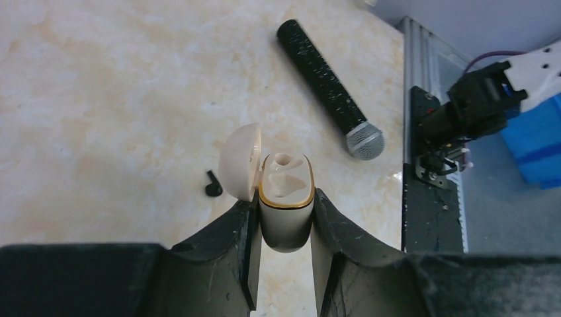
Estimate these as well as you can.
depth of the surface at (252, 85)	38 centimeters
depth of the surface at (417, 102)	52 centimeters
depth of the surface at (100, 150)	27 centimeters
depth of the surface at (75, 123)	27 centimeters
depth of the surface at (282, 284)	30 centimeters
depth of the surface at (51, 207)	24 centimeters
the surface at (26, 88) range from camera	27 centimeters
